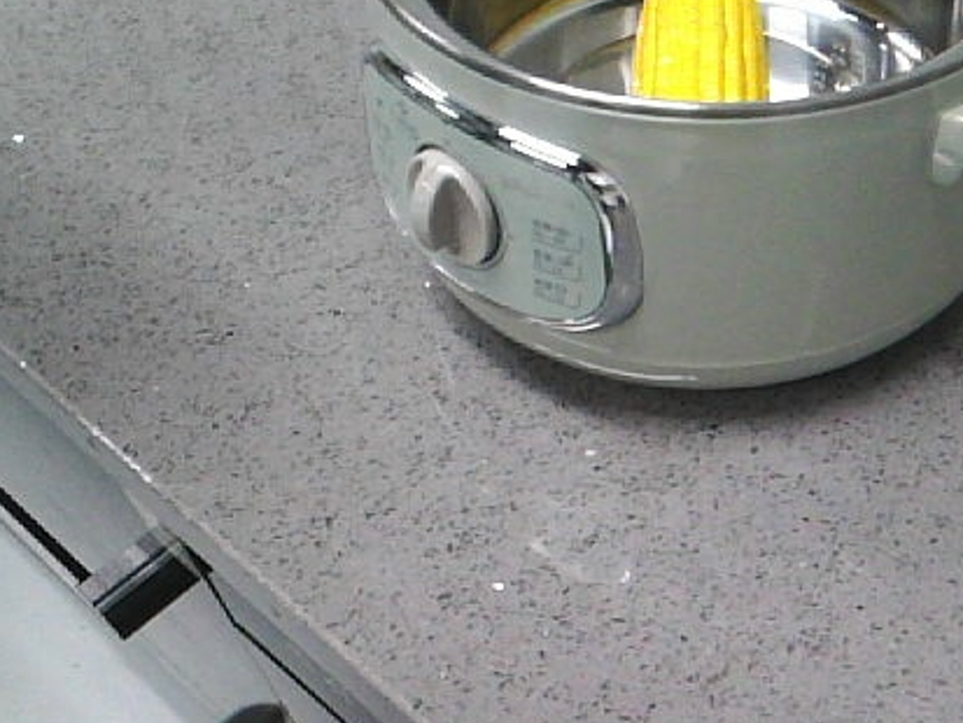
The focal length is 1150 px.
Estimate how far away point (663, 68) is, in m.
0.398
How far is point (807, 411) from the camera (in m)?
0.425
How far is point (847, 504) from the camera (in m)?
0.399
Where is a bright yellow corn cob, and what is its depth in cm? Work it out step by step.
Pixel: (700, 38)
Opposite edges: (642, 17), (758, 17)
Apparent size = 758 - 642 = 116 px
Physical size ≈ 4.3 cm
Distance = focal length * physical size / apparent size = 1150 * 4.3 / 116 = 42.6 cm
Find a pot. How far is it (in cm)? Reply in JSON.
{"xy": [654, 241], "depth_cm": 35.0}
